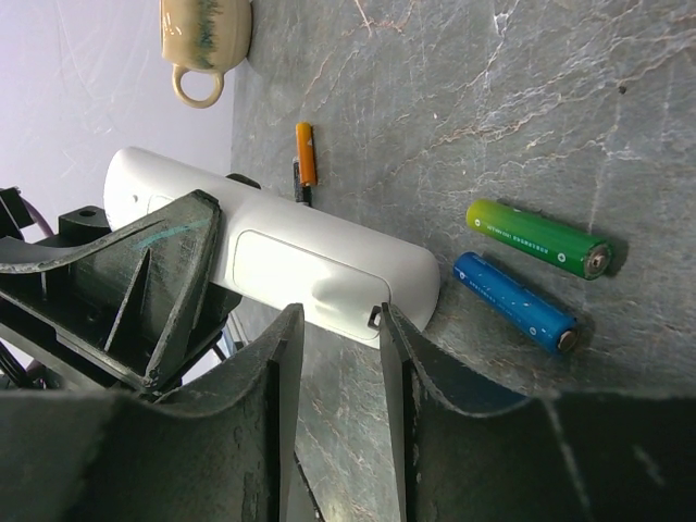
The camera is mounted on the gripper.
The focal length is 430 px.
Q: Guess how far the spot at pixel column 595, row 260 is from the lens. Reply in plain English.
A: The camera depth at the spot at pixel column 595, row 260 is 0.097 m.
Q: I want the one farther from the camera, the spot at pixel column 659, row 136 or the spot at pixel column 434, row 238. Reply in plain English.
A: In this photo, of the spot at pixel column 659, row 136 and the spot at pixel column 434, row 238, the more distant one is the spot at pixel column 434, row 238.
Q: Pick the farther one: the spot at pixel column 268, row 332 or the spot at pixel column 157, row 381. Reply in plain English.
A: Comparing how far the spot at pixel column 268, row 332 and the spot at pixel column 157, row 381 are from the camera, the farther is the spot at pixel column 157, row 381.
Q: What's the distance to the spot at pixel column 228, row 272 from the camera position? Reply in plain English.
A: Relative to the camera, the spot at pixel column 228, row 272 sits at a depth of 0.164 m.
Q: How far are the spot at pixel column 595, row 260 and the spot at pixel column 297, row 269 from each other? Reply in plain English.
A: A string stretched from the spot at pixel column 595, row 260 to the spot at pixel column 297, row 269 would measure 0.093 m.
